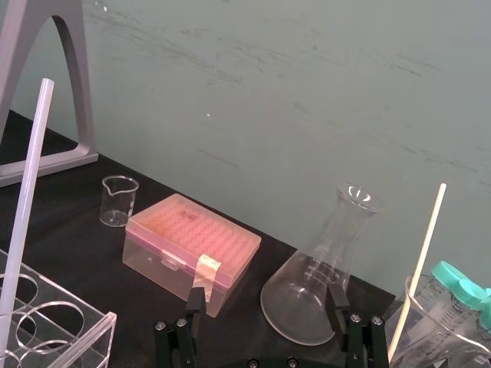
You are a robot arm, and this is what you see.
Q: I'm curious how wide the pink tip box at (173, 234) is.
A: Approximately 117 millimetres.
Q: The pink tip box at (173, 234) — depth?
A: The pink tip box at (173, 234) sits about 293 millimetres away.
